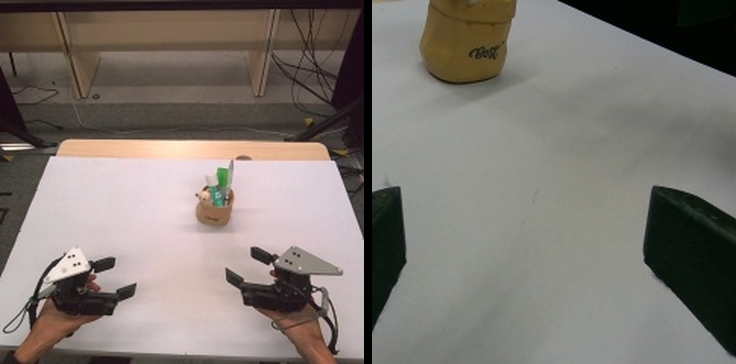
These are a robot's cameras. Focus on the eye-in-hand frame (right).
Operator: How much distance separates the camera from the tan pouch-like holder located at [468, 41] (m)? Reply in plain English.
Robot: Along the camera's viewing axis, the tan pouch-like holder located at [468, 41] is 0.281 meters out.
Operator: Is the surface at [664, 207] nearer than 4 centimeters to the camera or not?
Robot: no
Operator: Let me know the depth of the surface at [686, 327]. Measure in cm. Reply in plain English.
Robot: The surface at [686, 327] appears at a camera distance of 19.3 centimeters.
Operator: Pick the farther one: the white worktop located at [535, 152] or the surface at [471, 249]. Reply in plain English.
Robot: Comparing how far the white worktop located at [535, 152] and the surface at [471, 249] are from the camera, the farther is the white worktop located at [535, 152].
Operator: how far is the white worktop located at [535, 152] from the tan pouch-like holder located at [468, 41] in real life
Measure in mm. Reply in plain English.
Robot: Taking depth into account, the tan pouch-like holder located at [468, 41] and the white worktop located at [535, 152] are 117 millimeters apart.
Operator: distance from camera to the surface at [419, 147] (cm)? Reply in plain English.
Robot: From the viewpoint of this photo, the surface at [419, 147] is 22.9 centimeters away.
